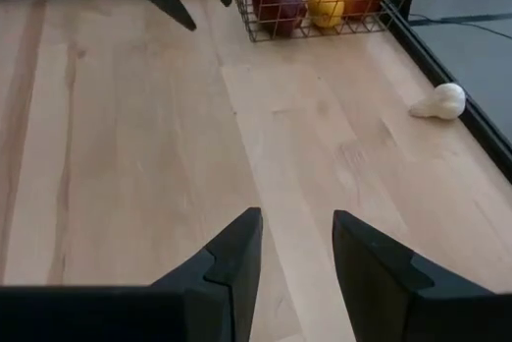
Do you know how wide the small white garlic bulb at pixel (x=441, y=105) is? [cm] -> 3.8
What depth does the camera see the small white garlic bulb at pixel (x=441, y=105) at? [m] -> 0.404
